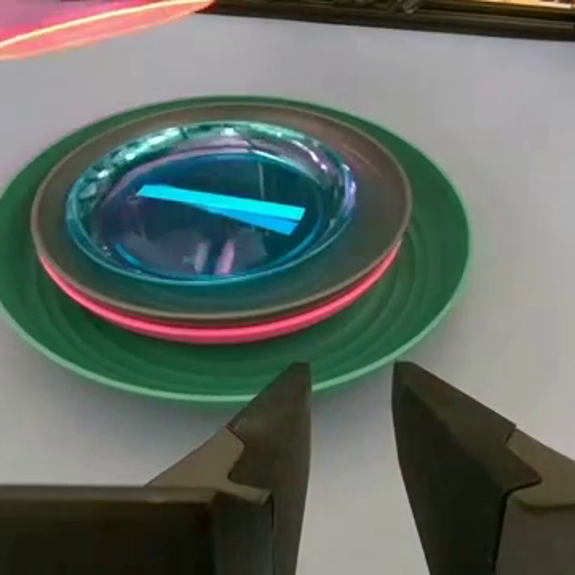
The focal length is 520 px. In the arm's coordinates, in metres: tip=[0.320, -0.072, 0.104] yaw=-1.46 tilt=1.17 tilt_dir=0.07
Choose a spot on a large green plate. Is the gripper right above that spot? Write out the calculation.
Large green plate: at (404, 304)
Spot straight below the gripper: (304, 568)
Offset right in the picture ≈ 0.047 m
Offset up in the picture ≈ 0.111 m
Picture right, in the arm's axes = (cos(yaw), sin(yaw)) = (cos(-1.46), sin(-1.46)) = (0.111, -0.994)
Picture up, in the arm's axes = (-sin(yaw), cos(yaw)) = (0.994, 0.111)
Move = offset right × picture right + offset up × picture up = 0.047 × (0.111, -0.994) + 0.111 × (0.994, 0.111) = (0.116, -0.034) m
Target = tip + move = (0.320, -0.072) + (0.116, -0.034) = (0.436, -0.106) m
Length of the move = √(0.116² + (-0.034)²) = 0.121 m
Lined up (within 0.02 m)? 0.121 ≥ 0.02, so no
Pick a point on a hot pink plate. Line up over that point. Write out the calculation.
Hot pink plate: at (211, 333)
Spot straight below the gripper: (304, 568)
Offset right in the picture ≈ -0.041 m
Offset up in the picture ≈ 0.080 m
Picture right, in the arm's axes = (cos(yaw), sin(yaw)) = (cos(-1.46), sin(-1.46)) = (0.111, -0.994)
Picture up, in the arm's axes = (-sin(yaw), cos(yaw)) = (0.994, 0.111)
Move = offset right × picture right + offset up × picture up = -0.041 × (0.111, -0.994) + 0.080 × (0.994, 0.111) = (0.075, 0.050) m
Target = tip + move = (0.320, -0.072) + (0.075, 0.050) = (0.395, -0.022) m
Length of the move = √(0.075² + 0.050²) = 0.090 m
Lined up already (within 0.02 m)? 0.090 ≥ 0.02, so no
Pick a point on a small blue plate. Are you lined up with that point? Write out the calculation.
Small blue plate: at (210, 203)
Spot straight below the gripper: (304, 568)
Offset right in the picture ≈ -0.055 m
Offset up in the picture ≈ 0.180 m
Picture right, in the arm's axes = (cos(yaw), sin(yaw)) = (cos(-1.46), sin(-1.46)) = (0.111, -0.994)
Picture up, in the arm's axes = (-sin(yaw), cos(yaw)) = (0.994, 0.111)
Move = offset right × picture right + offset up × picture up = -0.055 × (0.111, -0.994) + 0.180 × (0.994, 0.111) = (0.173, 0.075) m
Target = tip + move = (0.320, -0.072) + (0.173, 0.075) = (0.493, 0.003) m
Length of the move = √(0.173² + 0.075²) = 0.189 m
Lined up (within 0.02 m)? 0.189 ≥ 0.02, so no
